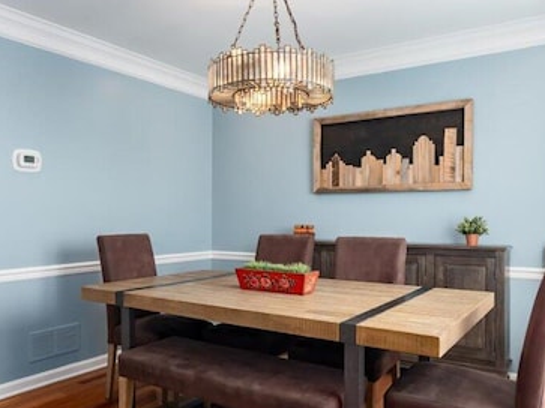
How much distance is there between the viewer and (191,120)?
4.64 metres

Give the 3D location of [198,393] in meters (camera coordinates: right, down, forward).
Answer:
(-0.31, 0.80, 2.08)

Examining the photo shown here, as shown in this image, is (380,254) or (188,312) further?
(380,254)

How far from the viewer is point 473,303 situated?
2.20 metres

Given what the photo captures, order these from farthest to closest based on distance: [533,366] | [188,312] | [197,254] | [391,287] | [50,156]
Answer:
[197,254]
[50,156]
[391,287]
[188,312]
[533,366]

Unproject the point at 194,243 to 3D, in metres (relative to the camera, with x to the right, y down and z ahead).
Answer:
(-0.74, 0.38, 4.66)

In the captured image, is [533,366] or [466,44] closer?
[533,366]

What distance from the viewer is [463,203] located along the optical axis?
12.1ft

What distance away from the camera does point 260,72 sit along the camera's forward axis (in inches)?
86.5

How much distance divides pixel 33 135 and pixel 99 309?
1358 mm

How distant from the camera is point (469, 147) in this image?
12.0 ft

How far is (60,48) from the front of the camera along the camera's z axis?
11.1 feet

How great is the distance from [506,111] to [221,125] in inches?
96.4

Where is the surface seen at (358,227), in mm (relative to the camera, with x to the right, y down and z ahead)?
(684, 190, 4108)

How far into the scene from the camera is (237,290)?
251 centimetres

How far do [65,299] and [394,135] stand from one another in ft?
8.93

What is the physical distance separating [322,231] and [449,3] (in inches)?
76.4

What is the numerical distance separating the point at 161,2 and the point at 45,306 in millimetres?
2120

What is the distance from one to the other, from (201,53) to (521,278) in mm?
2837

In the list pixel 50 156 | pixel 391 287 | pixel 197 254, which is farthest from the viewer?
pixel 197 254

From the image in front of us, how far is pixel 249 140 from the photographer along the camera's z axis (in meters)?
4.66

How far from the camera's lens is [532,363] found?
1.74 meters

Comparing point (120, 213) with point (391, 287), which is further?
point (120, 213)
